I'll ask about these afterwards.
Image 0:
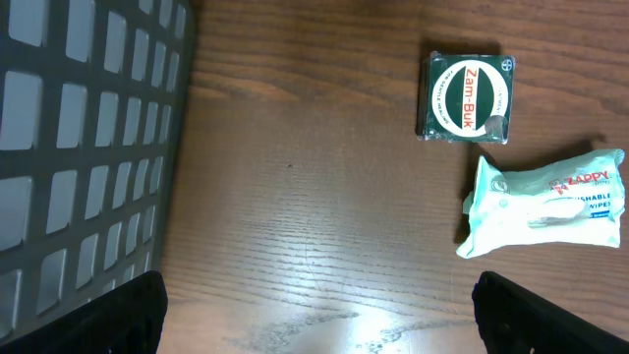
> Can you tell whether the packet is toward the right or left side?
Right.
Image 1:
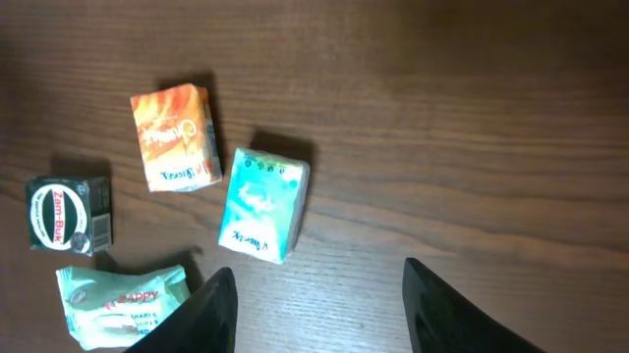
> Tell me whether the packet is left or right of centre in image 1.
Left.
